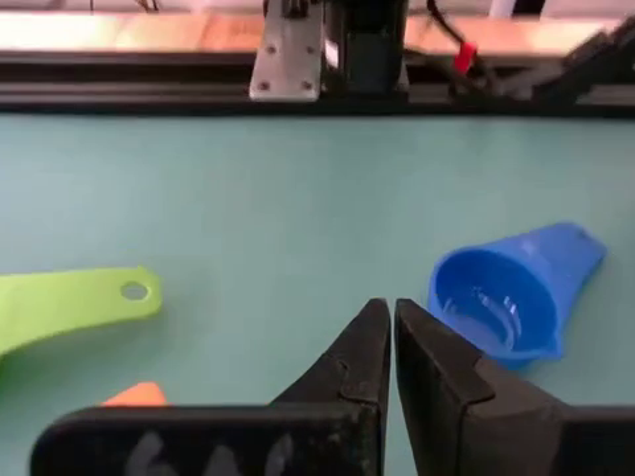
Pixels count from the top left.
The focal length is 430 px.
Q: distance between the point @ (5, 317) and the dark blue cup @ (508, 298)?
=> 222 mm
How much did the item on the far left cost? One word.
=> Unknown
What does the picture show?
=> A black gripper reaches over a pale green-grey tabletop with a blue cup with a handle on the right, a lime-green item with a hole in its end on the left and part of an orange object near the bottom.
Estimate the camera's range to the point @ (5, 317).
=> 185 mm
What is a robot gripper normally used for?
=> It is used for grasping and moving objects.
Please report the distance between the lens and point (601, 282).
=> 222 mm
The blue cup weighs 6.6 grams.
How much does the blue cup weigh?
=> The blue cup weighs 6.6 grams.
